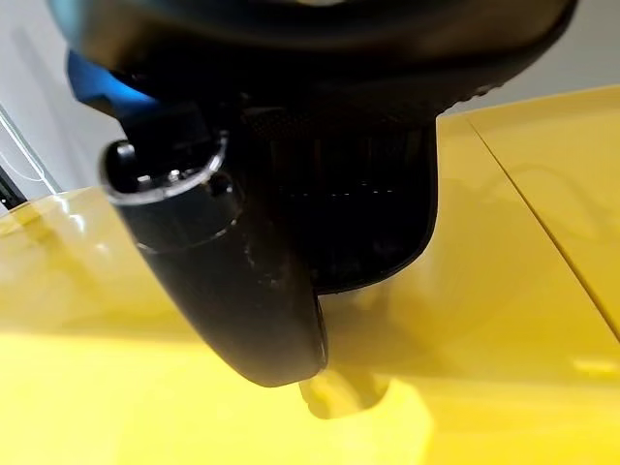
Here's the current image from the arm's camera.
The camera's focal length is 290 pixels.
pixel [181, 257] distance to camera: 5 centimetres
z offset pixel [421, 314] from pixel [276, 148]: 4 centimetres
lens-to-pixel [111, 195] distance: 5 centimetres
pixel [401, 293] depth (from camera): 14 centimetres
